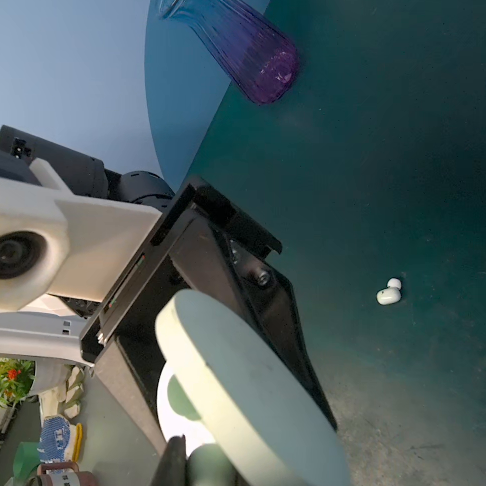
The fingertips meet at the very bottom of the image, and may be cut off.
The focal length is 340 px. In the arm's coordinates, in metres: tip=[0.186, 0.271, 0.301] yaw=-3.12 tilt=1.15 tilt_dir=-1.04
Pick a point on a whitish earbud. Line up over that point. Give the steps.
Whitish earbud: at (388, 293)
Going straight down, the gripper lands at: (219, 458)
Offset right in the picture ≈ -0.034 m (as if seen from straight overhead; perspective puts the point's pixel right of the landing spot)
Offset up in the picture ≈ 0.133 m
Picture right, in the arm's axes = (cos(yaw), sin(yaw)) = (cos(-3.12), sin(-3.12)) = (-1.000, -0.022)
Picture up, in the arm's axes = (-sin(yaw), cos(yaw)) = (0.022, -1.000)
Move = offset right · picture right + offset up · picture up = -0.034 · (-1.000, -0.022) + 0.133 · (0.022, -1.000) = (0.037, -0.132) m
Target = tip + move = (0.186, 0.271) + (0.037, -0.132) = (0.223, 0.139) m
Distance to move = √(0.037² + (-0.132)²) = 0.137 m
Lined up before the move (within 0.02 m)? 0.137 ≥ 0.02, so no
